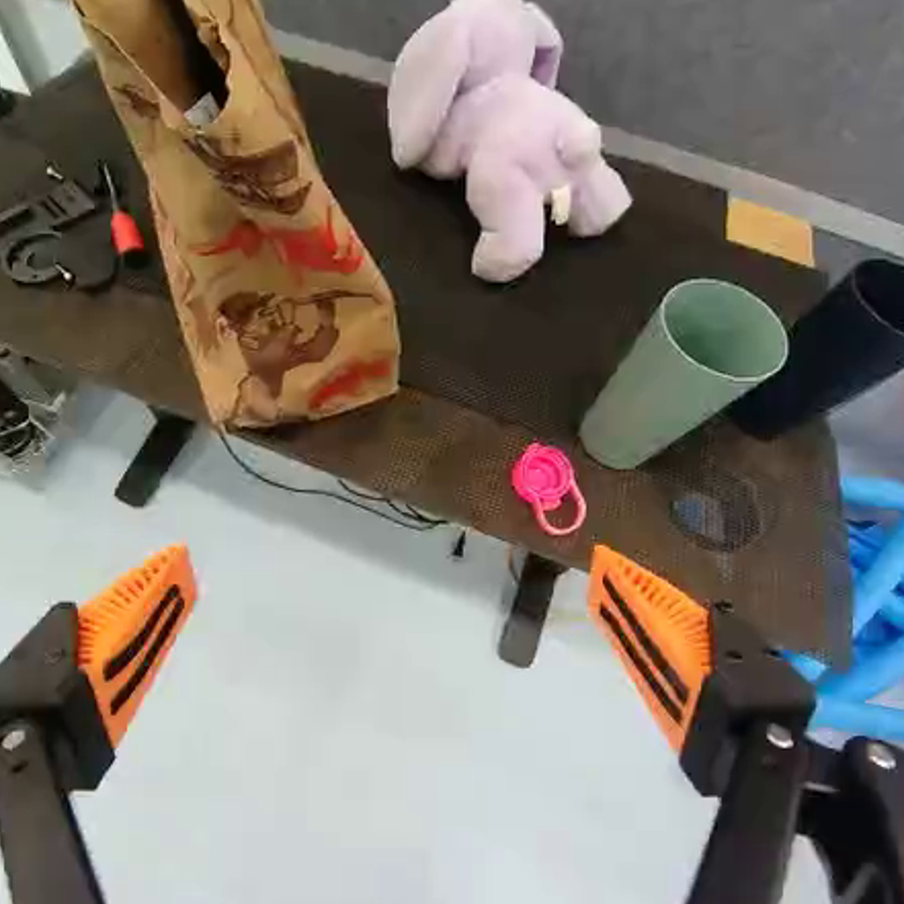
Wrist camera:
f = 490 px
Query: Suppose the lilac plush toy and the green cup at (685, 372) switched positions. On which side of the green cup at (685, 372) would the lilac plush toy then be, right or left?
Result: Right.
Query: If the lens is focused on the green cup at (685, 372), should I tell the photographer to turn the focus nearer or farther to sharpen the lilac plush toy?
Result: Farther.
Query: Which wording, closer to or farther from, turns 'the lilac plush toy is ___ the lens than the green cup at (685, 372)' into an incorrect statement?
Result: Closer to.
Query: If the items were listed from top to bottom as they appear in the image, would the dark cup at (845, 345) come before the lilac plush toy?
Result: No.
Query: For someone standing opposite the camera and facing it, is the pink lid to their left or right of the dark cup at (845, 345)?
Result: Right.
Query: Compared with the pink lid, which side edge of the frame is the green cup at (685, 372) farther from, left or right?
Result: Left.
